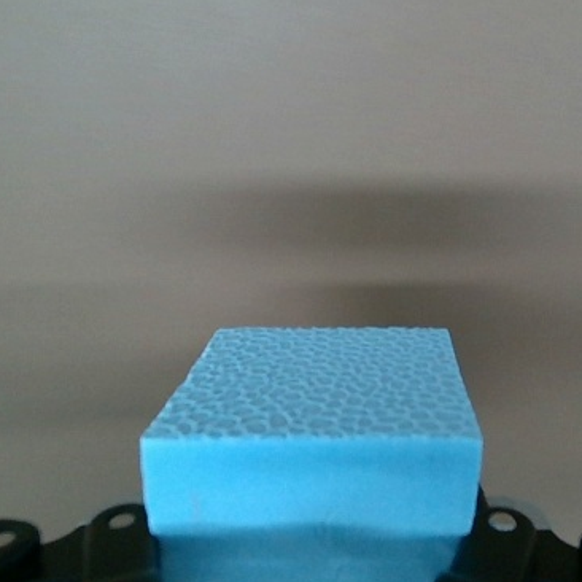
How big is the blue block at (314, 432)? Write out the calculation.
Actual span ≈ 6.0 cm
Opposite edges: (145, 432), (479, 432)
Apparent span = 479 − 145 = 334 px
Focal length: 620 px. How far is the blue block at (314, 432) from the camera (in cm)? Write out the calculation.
Distance from the camera = focal length × actual span / apparent span = 620 × 6.0 / 334 = 11.1 cm
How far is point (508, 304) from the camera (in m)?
0.31
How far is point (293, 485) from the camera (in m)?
0.11
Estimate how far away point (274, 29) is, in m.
0.27
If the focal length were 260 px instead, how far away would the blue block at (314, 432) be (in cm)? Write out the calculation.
Distance from the camera = focal length × actual span / apparent span = 260 × 6.0 / 334 = 4.7 cm
